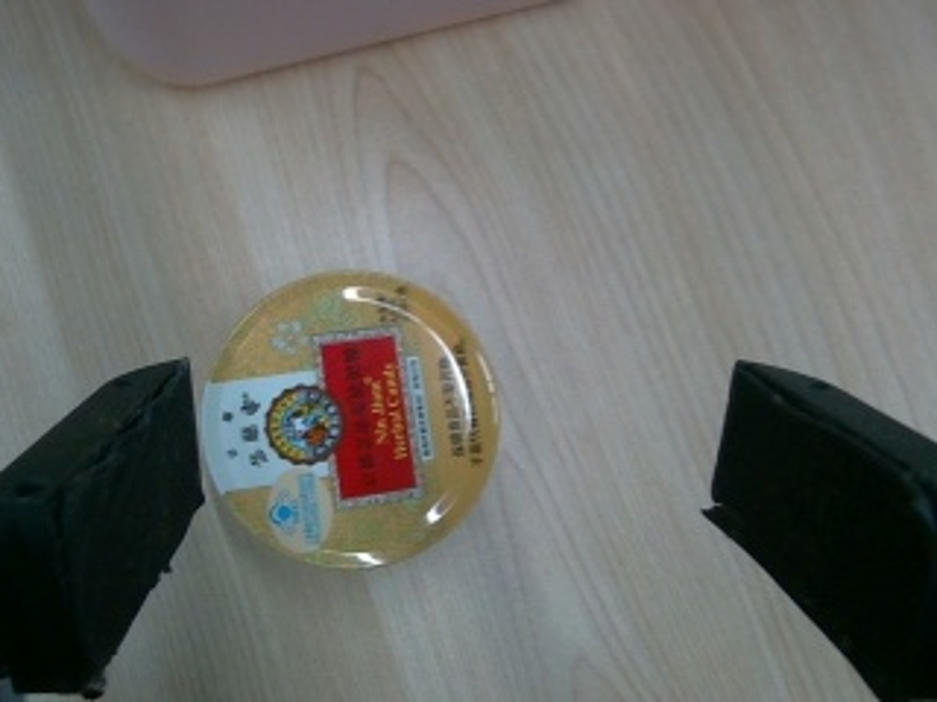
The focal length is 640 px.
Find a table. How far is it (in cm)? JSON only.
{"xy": [692, 191], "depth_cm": 19.5}
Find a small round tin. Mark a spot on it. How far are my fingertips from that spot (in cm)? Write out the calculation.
Where the fingertips would meet: pixel (450, 387), depth ≈ 11.2 cm
Small round tin: pixel (349, 419), depth ≈ 14.6 cm
Forward = object depth − fingertip depth = 14.6 − 11.2 = 3.4 cm
Right of the fingertips ≈ -2.0 cm
Down from the fingertips ≈ 0.9 cm
Straight-line distance = √(forward² + right² + down²) = √(3.4² + (-2.0)² + 0.9²) = 4.0 cm
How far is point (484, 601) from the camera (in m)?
0.17
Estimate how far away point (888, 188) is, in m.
0.20
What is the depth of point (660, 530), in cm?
18.1
